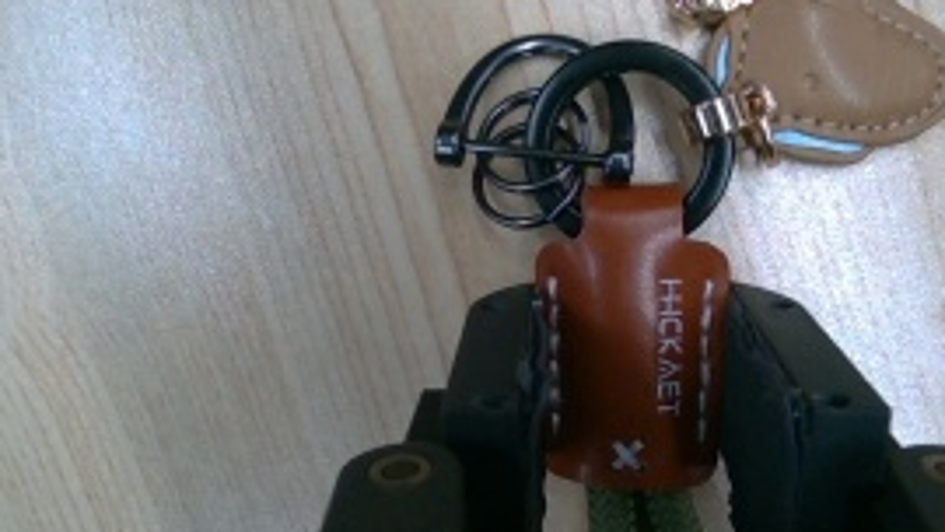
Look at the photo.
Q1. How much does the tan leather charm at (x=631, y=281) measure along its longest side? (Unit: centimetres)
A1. 3.4 centimetres.

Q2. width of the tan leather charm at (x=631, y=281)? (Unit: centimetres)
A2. 1.9 centimetres.

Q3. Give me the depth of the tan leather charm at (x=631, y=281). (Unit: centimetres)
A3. 8.5 centimetres.

